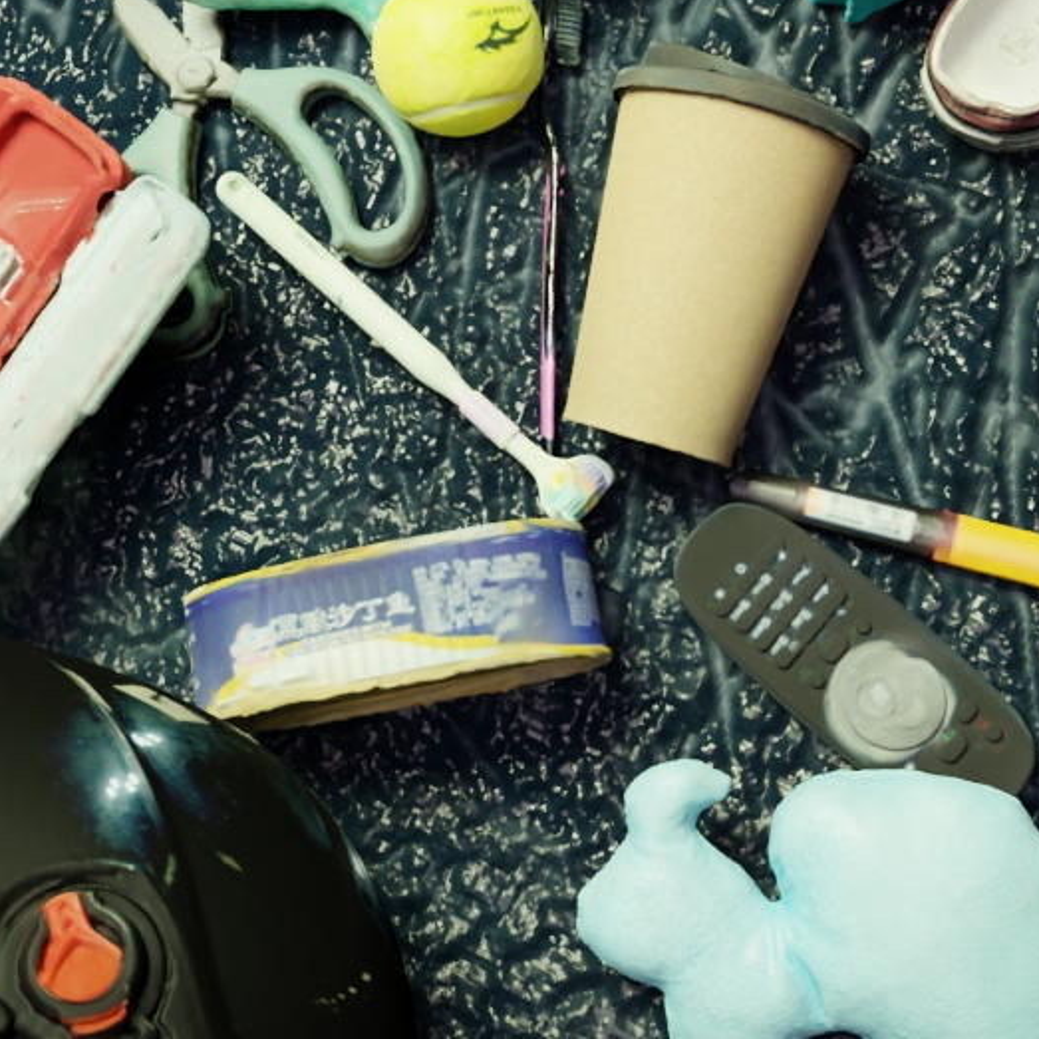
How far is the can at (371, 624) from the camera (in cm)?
63.8
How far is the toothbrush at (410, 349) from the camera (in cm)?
67.6
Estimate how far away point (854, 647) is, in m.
0.614
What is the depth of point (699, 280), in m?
0.597
